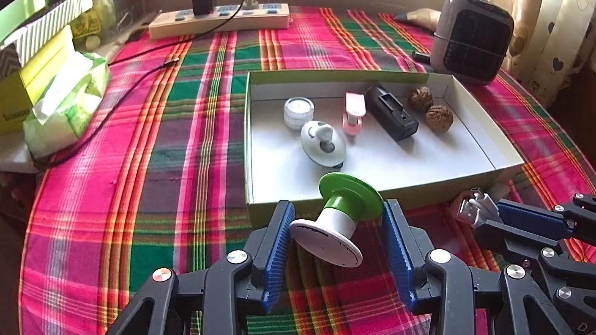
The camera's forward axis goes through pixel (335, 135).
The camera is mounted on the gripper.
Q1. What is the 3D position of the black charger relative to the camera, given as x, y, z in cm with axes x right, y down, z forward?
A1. (5.2, -2.0, 24.1)

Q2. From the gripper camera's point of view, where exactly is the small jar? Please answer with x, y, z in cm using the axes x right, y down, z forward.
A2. (-3.3, -2.5, 22.5)

